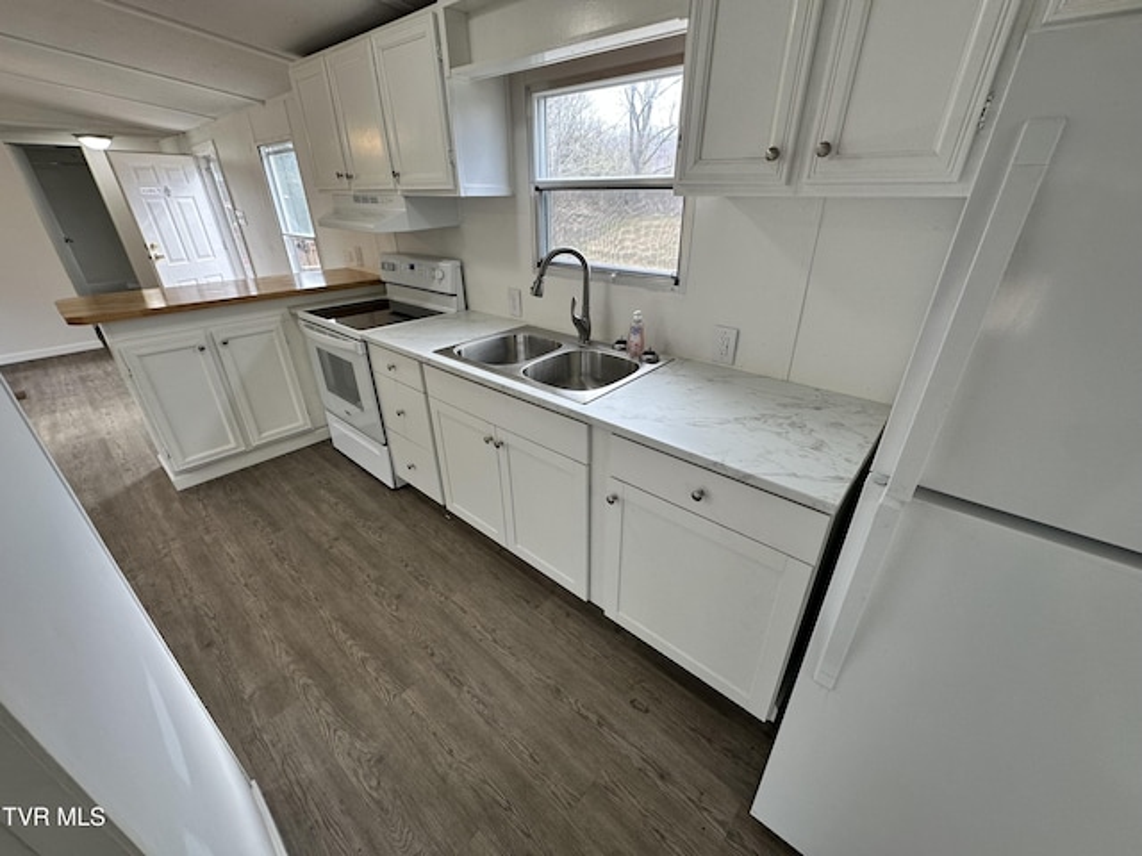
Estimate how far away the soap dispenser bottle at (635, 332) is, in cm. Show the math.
Edge pixels: (635, 310), (635, 360)
Physical size ≈ 18.8 cm
Size in pixels = 360 − 310 = 50 px
Focal length ≈ 450 px
Depth = focal length × physical size ÷ size in pixels = 450 × 18.8 ÷ 50 = 169.2 cm
